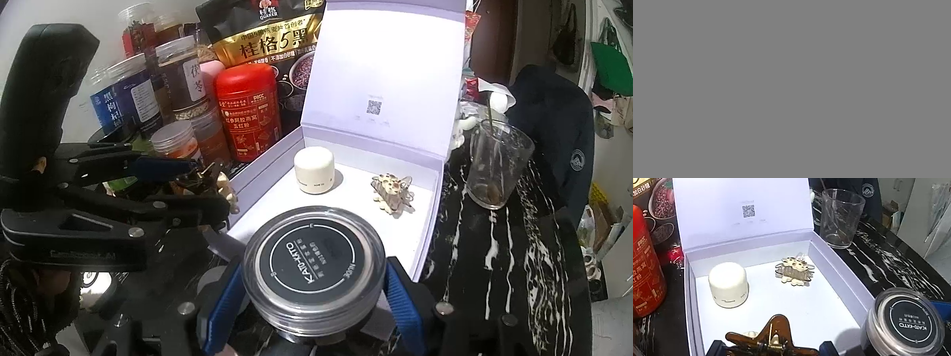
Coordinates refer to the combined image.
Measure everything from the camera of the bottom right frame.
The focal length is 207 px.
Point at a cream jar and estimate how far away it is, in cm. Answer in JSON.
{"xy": [728, 284], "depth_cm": 26.5}
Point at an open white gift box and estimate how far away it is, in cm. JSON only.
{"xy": [842, 292], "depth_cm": 30.6}
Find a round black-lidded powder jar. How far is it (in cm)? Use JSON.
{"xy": [903, 329], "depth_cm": 12.0}
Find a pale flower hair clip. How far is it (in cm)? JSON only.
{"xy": [796, 272], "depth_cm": 31.3}
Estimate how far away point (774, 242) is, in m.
0.342
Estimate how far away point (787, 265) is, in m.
0.314
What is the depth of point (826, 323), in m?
0.283
